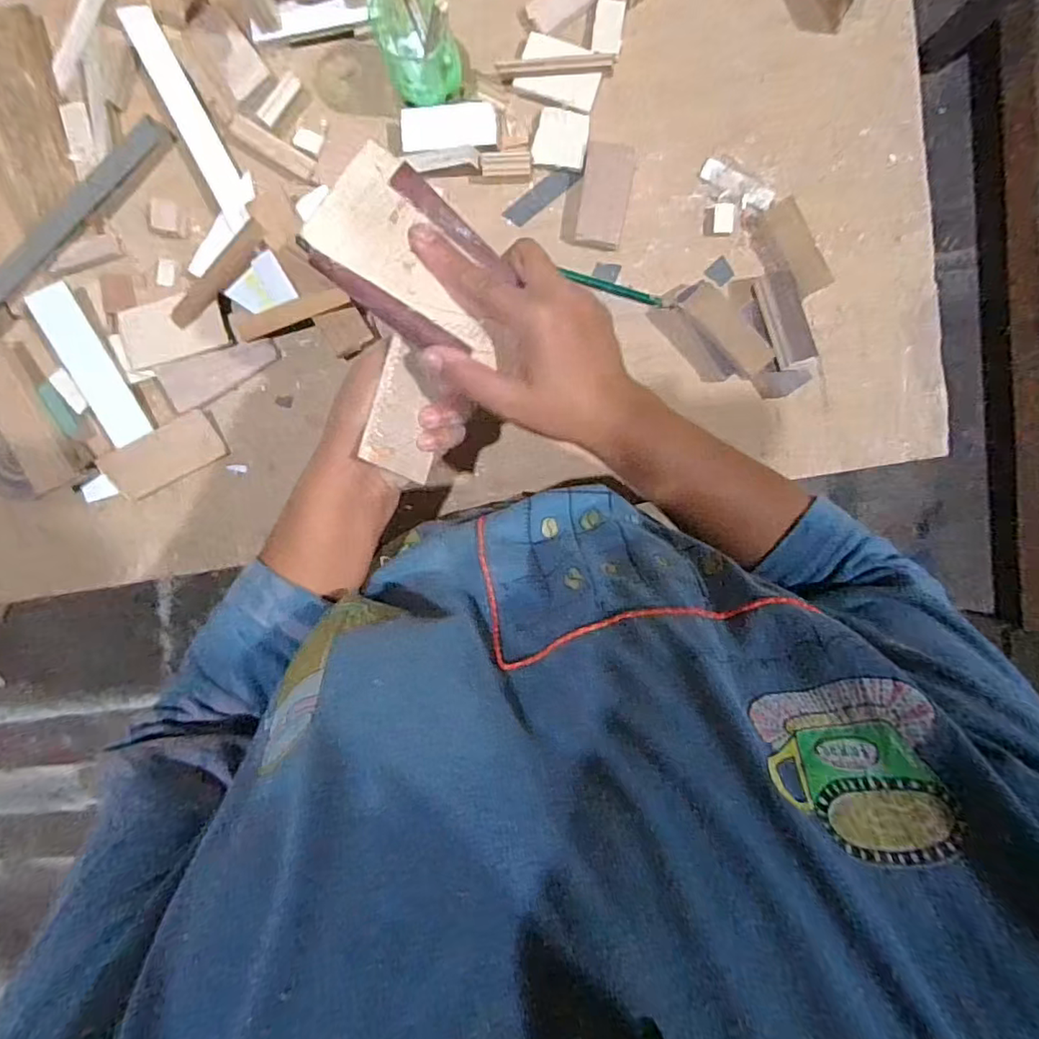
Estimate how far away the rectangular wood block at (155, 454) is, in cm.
53.2
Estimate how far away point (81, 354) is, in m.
0.508
